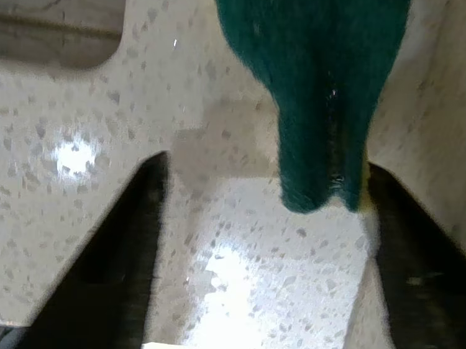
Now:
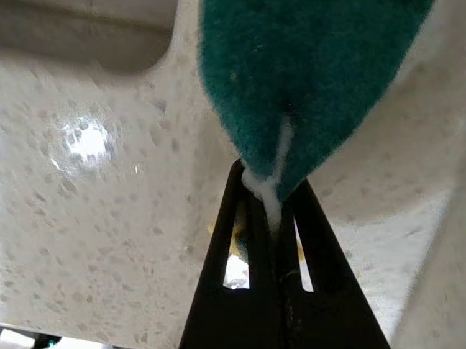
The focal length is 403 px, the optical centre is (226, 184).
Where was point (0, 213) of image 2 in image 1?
out of view
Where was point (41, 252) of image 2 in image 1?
[9, 245]
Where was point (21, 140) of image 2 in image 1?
out of view
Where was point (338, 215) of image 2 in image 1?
hidden
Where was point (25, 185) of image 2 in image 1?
out of view
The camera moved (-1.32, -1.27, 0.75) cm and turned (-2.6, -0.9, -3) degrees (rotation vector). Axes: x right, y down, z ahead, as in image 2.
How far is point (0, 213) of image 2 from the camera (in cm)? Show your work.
Same point in image 1: out of view, so can't triangulate
Estimated depth ≈ 13.7 cm
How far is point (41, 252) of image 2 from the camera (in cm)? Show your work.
Same point in image 1: (9, 245)
Lens distortion: small
With the camera's turn undone = (9, 245) rotated by (2.6, 0.9, 3) degrees = (16, 215)
Shift in y = 215 - 252 = -37 px
Pixels from centre = 215 - 184 = 31 px
Depth = (focal length * move down - pixels from centre * move ahead) / shift = (403 * (-1.27) - 31 * 0.75) / (-37) = (-511.81 - 23.25) / (-37) = -535.06 / (-37) = 14.5 cm
